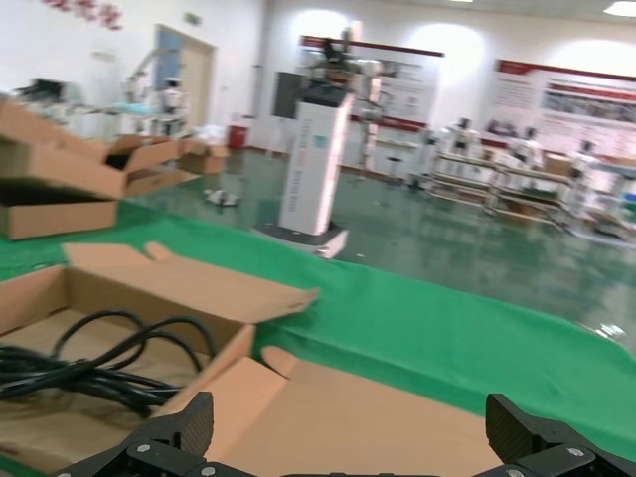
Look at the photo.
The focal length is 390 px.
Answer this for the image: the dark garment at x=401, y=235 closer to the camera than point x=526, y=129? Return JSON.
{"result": null}
